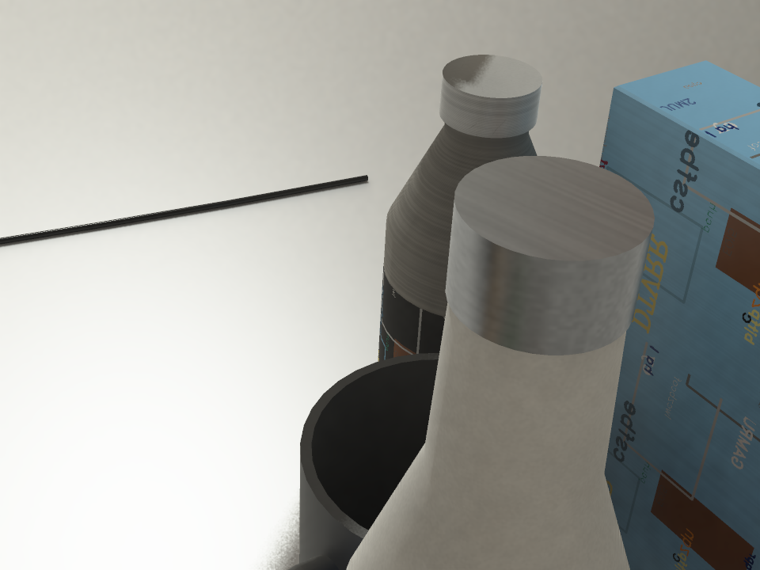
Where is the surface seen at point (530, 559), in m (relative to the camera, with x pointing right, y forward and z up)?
(0.025, 0.190, -0.046)

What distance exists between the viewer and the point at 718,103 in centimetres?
31.1

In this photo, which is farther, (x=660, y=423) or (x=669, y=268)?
(x=660, y=423)

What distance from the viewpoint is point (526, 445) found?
0.179 m

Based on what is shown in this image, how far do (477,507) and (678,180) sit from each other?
5.94 inches

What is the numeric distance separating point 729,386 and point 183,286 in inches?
11.68

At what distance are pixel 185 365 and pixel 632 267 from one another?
0.353m

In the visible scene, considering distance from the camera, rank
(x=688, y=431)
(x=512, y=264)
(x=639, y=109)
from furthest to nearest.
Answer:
1. (x=688, y=431)
2. (x=639, y=109)
3. (x=512, y=264)

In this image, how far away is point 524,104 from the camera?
0.331 metres

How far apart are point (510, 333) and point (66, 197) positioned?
474mm

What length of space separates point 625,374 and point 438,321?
0.199 feet

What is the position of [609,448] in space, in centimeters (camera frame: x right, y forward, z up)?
(7.5, 36.9, -5.3)

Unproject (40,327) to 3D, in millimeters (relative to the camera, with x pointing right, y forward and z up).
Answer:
(-153, 510, -19)

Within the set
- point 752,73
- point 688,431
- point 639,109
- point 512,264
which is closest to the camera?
point 512,264

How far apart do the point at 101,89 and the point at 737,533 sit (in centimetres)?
50.5

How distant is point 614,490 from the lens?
0.374m

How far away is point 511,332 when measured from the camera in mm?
167

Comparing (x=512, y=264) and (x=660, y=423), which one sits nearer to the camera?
(x=512, y=264)

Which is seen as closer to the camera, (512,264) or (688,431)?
(512,264)

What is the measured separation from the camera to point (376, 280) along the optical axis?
1.810ft

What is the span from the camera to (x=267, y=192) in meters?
0.614

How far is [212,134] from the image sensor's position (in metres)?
0.664

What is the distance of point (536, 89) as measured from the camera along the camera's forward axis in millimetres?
333
